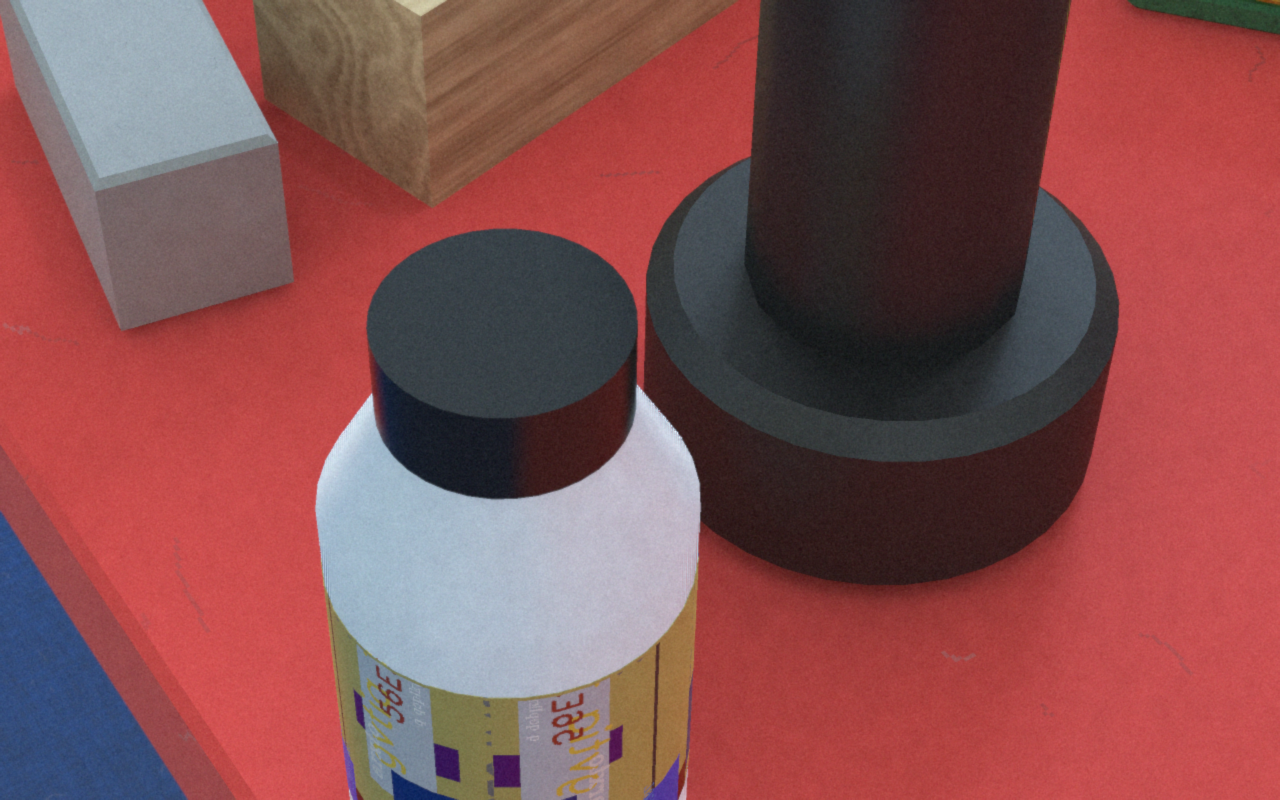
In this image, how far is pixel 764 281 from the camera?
35.9cm

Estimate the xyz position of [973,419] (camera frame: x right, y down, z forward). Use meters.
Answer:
(0.047, 0.003, 0.349)

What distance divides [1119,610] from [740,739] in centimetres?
6.2

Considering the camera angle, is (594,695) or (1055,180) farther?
(1055,180)

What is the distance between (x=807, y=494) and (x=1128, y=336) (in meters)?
0.08

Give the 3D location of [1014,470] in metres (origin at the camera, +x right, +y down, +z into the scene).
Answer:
(0.054, 0.010, 0.356)

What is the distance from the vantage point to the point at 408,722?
0.30m

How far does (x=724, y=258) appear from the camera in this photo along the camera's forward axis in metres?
0.37

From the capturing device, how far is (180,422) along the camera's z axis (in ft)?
1.29

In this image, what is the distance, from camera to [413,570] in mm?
280

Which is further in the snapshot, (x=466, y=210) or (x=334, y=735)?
(x=466, y=210)

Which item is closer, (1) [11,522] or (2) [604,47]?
(1) [11,522]

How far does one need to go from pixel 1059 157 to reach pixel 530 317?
0.19m

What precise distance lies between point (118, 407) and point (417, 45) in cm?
7.6

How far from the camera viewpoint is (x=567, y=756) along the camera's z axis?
0.30 metres

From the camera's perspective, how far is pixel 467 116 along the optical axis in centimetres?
42.4

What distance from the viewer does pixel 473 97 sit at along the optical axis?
0.42 m
